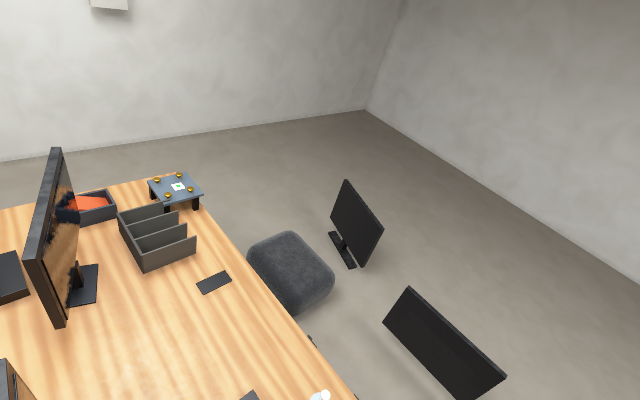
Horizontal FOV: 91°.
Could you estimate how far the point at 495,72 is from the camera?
4.22 meters

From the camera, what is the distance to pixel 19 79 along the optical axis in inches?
96.28

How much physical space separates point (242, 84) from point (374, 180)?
199.5 cm

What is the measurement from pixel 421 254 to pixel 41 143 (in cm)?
364.5

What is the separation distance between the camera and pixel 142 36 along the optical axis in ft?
9.24

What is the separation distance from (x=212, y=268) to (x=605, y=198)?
177.78 inches

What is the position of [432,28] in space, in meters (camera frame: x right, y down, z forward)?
(1.644, -2.506, 4.633)

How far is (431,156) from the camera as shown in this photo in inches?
198.58

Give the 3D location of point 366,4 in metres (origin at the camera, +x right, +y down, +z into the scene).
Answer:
(0.639, -2.685, 4.354)

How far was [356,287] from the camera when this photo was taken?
2639 mm

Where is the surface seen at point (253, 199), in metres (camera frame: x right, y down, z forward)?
(-0.661, -0.005, 3.151)

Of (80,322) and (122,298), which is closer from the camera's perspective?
(80,322)

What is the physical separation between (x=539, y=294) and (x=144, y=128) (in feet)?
14.38

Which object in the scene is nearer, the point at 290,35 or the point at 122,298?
the point at 122,298

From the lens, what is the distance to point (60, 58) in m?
2.53

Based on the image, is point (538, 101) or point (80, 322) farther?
point (538, 101)

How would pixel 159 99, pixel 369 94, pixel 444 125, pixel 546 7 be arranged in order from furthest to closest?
pixel 369 94 → pixel 444 125 → pixel 546 7 → pixel 159 99

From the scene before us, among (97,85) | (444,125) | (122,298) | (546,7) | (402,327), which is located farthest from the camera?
(444,125)

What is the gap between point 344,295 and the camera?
8.351 feet

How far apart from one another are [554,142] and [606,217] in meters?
1.07

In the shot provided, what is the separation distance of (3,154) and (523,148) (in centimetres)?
560.5

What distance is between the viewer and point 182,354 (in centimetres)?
122.3

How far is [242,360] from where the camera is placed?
1263 millimetres
